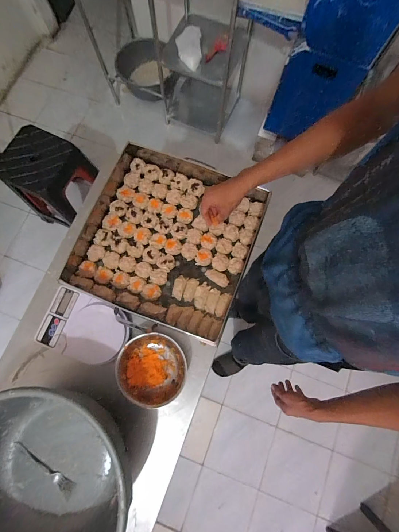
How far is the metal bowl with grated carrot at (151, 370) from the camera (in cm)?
59.5
